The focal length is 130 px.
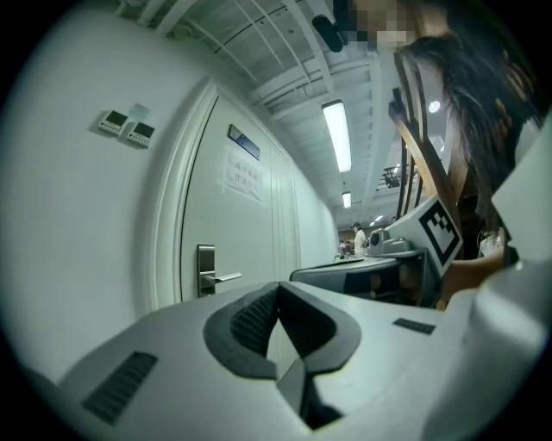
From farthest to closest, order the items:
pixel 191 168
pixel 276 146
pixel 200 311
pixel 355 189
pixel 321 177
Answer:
pixel 355 189
pixel 321 177
pixel 276 146
pixel 191 168
pixel 200 311

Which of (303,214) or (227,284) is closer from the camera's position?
(227,284)

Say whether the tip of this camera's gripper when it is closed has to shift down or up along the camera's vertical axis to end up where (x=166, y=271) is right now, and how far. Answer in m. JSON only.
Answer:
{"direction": "down", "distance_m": 0.101}

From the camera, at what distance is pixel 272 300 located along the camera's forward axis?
3.75 inches

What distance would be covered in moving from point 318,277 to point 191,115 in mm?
711

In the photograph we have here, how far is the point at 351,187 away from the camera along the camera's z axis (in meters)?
2.990

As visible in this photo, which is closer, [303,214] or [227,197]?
[227,197]

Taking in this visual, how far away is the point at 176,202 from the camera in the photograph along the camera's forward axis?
1.212ft

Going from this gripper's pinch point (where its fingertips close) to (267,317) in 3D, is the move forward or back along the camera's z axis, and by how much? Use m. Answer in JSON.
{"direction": "back", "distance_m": 0.022}

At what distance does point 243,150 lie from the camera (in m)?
0.719

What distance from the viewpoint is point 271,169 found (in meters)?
0.976

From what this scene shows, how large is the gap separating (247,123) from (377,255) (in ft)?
3.413

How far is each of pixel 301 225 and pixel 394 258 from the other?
4.327 ft

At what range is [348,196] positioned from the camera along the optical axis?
8.980 ft

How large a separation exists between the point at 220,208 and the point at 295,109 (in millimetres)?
1130

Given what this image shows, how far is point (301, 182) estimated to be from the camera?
64.80 inches

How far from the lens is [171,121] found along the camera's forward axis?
354 mm

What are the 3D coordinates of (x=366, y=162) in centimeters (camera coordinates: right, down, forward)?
(169.8, -108.3, 204.6)

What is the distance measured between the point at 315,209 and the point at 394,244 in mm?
2020

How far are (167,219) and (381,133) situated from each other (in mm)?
2100

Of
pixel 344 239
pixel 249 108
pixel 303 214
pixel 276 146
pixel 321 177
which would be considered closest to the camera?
pixel 249 108

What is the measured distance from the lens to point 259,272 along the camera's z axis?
0.680 meters

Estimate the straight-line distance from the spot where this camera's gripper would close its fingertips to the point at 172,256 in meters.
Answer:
0.409

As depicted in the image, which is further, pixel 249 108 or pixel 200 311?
pixel 249 108

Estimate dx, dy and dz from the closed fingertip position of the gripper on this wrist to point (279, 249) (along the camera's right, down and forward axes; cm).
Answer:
(0.8, 15.6, 78.8)

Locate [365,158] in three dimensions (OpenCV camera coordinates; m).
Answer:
(1.582, -1.106, 1.936)

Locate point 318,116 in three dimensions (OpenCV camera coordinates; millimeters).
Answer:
(499, -1229, 1270)
